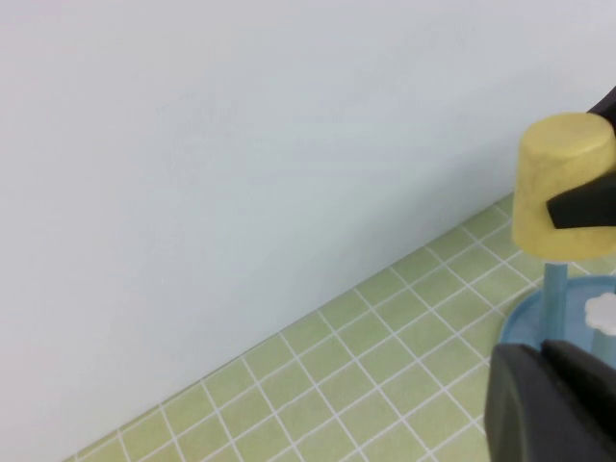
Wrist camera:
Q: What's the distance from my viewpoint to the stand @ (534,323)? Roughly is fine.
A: roughly 576 millimeters
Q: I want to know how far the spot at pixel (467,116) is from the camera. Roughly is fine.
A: roughly 584 millimeters
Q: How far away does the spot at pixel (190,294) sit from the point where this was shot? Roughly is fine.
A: roughly 528 millimeters
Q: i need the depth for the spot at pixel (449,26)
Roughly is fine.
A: roughly 506 millimeters
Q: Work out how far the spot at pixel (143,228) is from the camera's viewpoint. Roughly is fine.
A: roughly 460 millimeters
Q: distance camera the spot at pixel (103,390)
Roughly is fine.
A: roughly 541 millimeters
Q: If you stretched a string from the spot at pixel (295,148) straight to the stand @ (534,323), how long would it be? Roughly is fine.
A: roughly 292 millimeters
